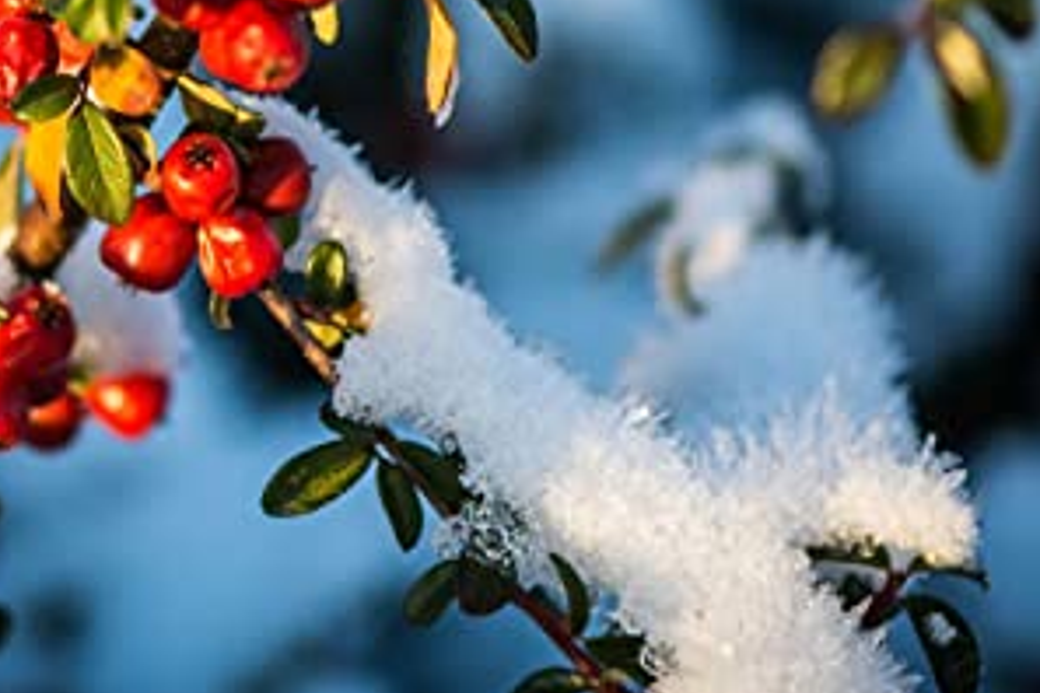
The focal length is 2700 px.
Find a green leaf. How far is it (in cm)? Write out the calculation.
Pixel: (971, 92)
Endpoints: (947, 22), (996, 162)
Span in pixels = √((996 - 947)² + (162 - 22)²) = 148 px
Actual span ≈ 1.2 cm
Distance = focal length × actual span / span in pixels = 2700 × 1.2 / 148 = 21.9 cm
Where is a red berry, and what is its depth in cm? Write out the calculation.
Pixel: (33, 344)
Endpoints: (33, 400), (40, 288)
Span in pixels = √((40 - 33)² + (400 - 288)²) = 112 px
Actual span ≈ 1.1 cm
Distance = focal length × actual span / span in pixels = 2700 × 1.1 / 112 = 26.5 cm
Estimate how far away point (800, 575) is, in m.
0.232
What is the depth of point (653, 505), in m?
0.235
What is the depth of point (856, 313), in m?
0.300
